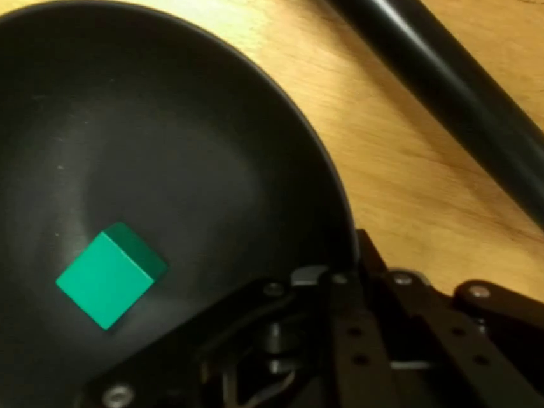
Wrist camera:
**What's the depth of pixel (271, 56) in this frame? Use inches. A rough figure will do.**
I'd estimate 9 in.

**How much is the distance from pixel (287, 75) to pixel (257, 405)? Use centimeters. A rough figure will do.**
roughly 16 cm

